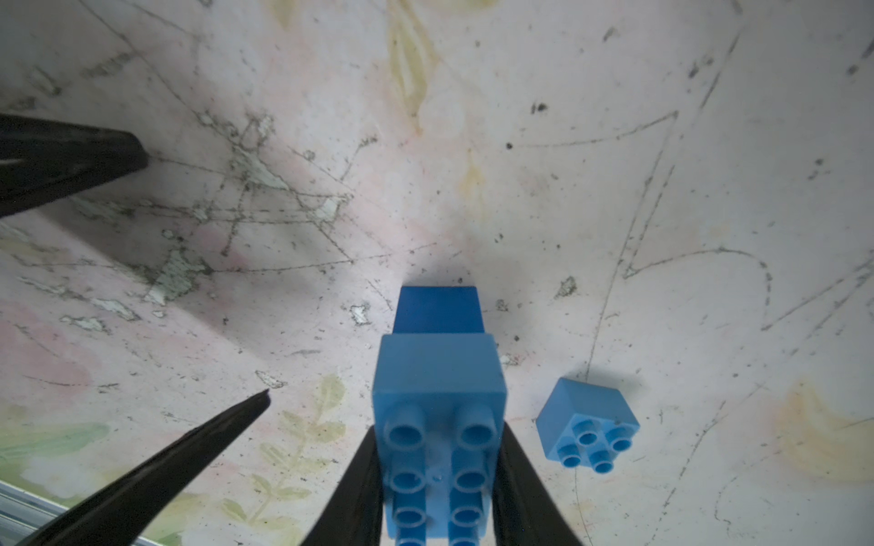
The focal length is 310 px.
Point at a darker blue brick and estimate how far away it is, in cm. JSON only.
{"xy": [437, 310], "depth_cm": 11.4}
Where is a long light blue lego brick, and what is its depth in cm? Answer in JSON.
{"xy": [439, 378], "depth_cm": 7.2}
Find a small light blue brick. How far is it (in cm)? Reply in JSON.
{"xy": [586, 426], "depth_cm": 13.5}
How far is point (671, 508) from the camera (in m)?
0.199
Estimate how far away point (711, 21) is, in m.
0.088
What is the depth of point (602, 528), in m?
0.211
